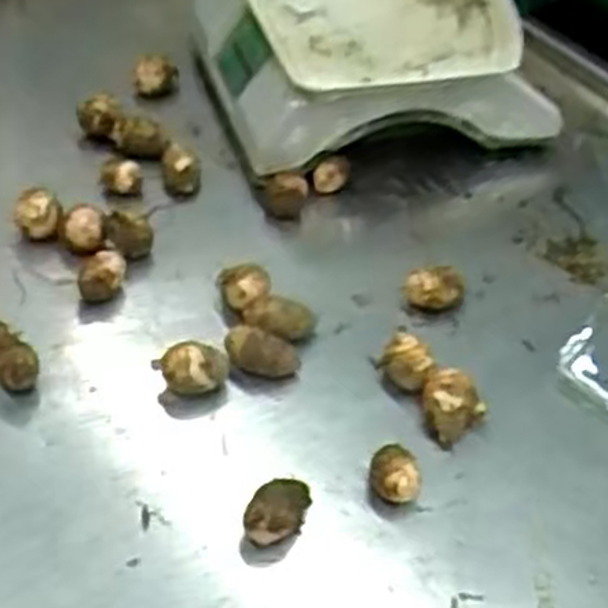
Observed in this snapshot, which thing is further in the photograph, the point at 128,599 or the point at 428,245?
the point at 428,245

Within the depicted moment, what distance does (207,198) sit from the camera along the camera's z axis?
0.884 m

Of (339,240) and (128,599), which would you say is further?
(339,240)

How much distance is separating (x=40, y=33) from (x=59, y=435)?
1.727 ft

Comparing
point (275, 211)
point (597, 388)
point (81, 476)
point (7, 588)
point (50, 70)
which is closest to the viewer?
point (7, 588)

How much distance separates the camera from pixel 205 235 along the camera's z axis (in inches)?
33.91

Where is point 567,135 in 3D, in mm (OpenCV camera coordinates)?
(240, -152, 969)

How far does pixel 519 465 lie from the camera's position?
74.1cm

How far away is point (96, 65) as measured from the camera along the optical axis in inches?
44.06

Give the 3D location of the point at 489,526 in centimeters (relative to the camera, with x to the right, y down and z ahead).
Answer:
(12.5, 15.1, 70.6)

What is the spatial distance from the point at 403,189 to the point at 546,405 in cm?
25.3

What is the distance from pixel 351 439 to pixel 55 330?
9.20 inches

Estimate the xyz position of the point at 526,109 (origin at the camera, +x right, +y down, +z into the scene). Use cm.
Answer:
(18.8, -16.4, 90.4)

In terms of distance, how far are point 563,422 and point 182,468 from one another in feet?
0.922

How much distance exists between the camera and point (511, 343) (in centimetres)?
80.9

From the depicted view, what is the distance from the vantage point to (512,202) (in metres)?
0.931

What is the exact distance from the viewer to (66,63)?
3.629ft

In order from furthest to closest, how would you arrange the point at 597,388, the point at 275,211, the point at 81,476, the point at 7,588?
the point at 275,211 → the point at 597,388 → the point at 81,476 → the point at 7,588

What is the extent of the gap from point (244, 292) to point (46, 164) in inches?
11.83

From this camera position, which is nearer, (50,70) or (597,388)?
(597,388)

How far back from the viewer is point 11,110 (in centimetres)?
94.2

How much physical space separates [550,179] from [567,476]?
31.5 centimetres

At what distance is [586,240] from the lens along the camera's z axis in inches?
35.16
